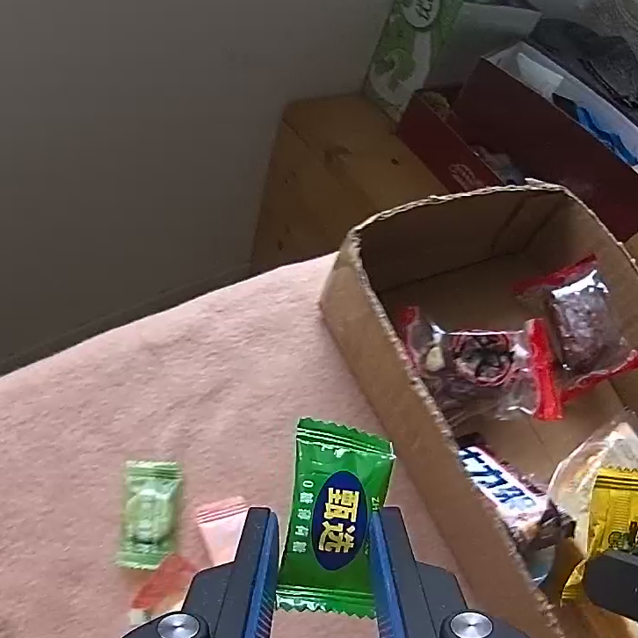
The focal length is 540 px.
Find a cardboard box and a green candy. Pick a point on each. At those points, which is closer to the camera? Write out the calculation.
Cardboard box: at (453, 254), depth ≈ 29.8 cm
Green candy: at (341, 465), depth ≈ 12.8 cm
Comparison: 12.8 < 29.8
Answer: green candy
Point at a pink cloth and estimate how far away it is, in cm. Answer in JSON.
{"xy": [4, 552], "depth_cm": 19.2}
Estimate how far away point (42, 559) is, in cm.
19.6
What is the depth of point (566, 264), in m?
0.310
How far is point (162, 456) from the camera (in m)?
0.228
